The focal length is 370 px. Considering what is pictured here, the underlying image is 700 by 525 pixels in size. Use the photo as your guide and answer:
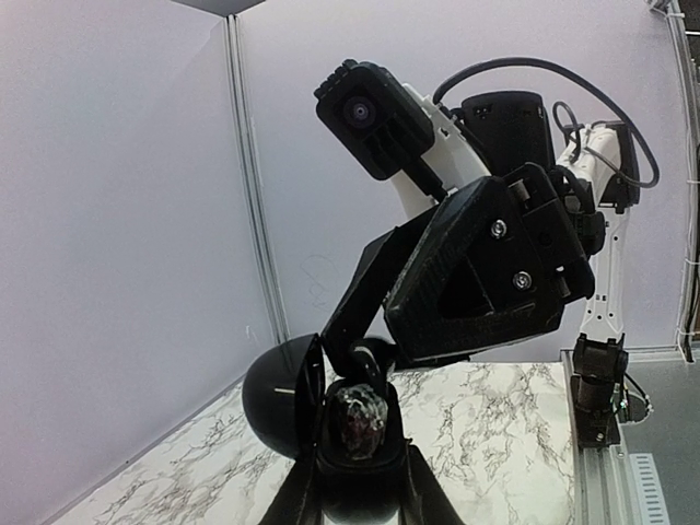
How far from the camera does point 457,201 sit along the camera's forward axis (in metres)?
0.133

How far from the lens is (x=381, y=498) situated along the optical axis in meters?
0.071

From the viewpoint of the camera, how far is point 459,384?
67.9 centimetres

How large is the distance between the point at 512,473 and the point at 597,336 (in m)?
0.231

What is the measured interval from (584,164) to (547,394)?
44.8 cm

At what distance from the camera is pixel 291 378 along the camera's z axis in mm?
76

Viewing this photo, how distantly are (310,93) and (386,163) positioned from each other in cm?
74.9

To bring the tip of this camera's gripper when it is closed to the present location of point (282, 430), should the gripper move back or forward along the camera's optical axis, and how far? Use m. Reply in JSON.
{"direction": "back", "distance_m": 0.023}

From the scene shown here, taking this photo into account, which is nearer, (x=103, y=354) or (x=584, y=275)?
(x=584, y=275)

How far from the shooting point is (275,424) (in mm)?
70

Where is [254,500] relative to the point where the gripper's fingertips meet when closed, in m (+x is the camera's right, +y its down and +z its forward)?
(-0.150, 0.281, 0.357)

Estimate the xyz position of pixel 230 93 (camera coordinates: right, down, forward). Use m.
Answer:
(-0.333, -0.463, 0.857)

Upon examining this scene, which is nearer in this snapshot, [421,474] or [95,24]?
[421,474]

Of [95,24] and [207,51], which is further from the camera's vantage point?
[207,51]

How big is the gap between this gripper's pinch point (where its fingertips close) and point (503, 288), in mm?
83

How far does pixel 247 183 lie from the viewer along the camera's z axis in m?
0.920

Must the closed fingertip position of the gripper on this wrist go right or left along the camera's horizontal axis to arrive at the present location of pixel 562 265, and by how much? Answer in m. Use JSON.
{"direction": "right", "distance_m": 0.085}

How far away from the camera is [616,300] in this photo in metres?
0.431

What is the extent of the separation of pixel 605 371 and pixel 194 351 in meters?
0.788

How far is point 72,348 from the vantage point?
49.5cm

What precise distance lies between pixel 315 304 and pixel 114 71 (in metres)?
0.736

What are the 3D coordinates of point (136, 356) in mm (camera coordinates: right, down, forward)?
(-427, 166, 614)

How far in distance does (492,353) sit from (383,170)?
0.717 meters

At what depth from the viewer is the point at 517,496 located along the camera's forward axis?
385mm

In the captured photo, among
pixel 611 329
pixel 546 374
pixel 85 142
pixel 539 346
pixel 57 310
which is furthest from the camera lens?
pixel 539 346

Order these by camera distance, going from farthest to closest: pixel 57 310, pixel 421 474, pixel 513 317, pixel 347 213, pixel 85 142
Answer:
pixel 347 213, pixel 85 142, pixel 57 310, pixel 513 317, pixel 421 474

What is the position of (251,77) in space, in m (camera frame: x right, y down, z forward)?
(-0.279, -0.507, 0.856)
